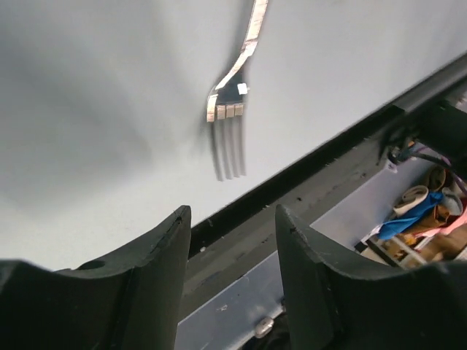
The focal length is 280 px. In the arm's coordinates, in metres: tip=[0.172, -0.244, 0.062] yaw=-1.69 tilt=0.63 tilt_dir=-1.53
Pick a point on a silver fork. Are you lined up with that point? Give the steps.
Silver fork: at (228, 95)
Going straight down, the gripper lands at: (185, 156)
Offset right in the image ≈ 0.032 m
Offset up in the image ≈ 0.032 m
Image right, in the arm's axes = (cos(yaw), sin(yaw)) = (cos(-1.69), sin(-1.69)) = (-0.119, -0.993)
Image up, in the arm's axes = (-sin(yaw), cos(yaw)) = (0.993, -0.119)
Move = offset right × image right + offset up × image up = 0.032 × (-0.119, -0.993) + 0.032 × (0.993, -0.119) = (0.028, -0.036) m
Goal = tip + move = (0.172, -0.244) + (0.028, -0.036) = (0.200, -0.280) m
Distance to move = √(0.028² + (-0.036)²) = 0.046 m
Lined up (within 0.02 m)? 0.046 ≥ 0.02, so no
